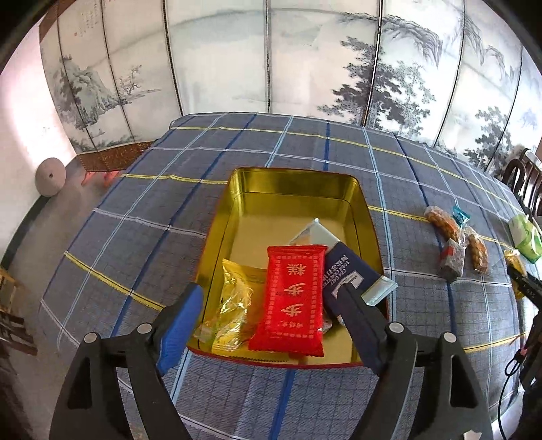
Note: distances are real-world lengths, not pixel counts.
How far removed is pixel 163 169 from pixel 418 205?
488mm

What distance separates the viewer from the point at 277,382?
0.157 metres

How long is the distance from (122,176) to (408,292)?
56.1 centimetres

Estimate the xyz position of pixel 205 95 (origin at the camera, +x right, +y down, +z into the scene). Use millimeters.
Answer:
(-338, -701, 886)

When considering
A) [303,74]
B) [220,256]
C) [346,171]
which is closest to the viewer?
[220,256]

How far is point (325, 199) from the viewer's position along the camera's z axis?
300 mm

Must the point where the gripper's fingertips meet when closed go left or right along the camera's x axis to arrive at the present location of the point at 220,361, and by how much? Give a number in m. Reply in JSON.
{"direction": "left", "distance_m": 0.048}

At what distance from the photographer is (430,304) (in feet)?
0.631

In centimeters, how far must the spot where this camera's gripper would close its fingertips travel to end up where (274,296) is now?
4.6

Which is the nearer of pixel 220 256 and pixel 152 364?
pixel 152 364

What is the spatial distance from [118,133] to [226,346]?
1624mm

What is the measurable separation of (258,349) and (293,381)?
0.176 feet

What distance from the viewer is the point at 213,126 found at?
0.491 metres

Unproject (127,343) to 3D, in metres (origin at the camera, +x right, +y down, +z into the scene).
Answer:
(-0.055, 0.044, 0.058)

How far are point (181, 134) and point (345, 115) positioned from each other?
77.1 cm

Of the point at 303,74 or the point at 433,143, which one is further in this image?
the point at 433,143

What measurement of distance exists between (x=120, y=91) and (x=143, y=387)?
1510 mm

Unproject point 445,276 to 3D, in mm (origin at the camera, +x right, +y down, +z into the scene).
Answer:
(242, 64, 207)

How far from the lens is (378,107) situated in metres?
0.772

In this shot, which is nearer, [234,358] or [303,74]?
[234,358]

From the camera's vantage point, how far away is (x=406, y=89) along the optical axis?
0.655m

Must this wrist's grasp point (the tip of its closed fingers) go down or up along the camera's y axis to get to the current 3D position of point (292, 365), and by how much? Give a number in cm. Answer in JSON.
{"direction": "down", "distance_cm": 6.6}

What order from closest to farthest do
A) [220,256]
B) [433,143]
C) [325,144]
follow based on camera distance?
[220,256], [325,144], [433,143]

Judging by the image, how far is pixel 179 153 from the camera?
40.7 cm

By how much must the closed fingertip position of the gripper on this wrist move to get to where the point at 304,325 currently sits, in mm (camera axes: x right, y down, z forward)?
(27, 40, 19)

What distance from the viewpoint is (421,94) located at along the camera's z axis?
649mm

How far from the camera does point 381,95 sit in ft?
2.366
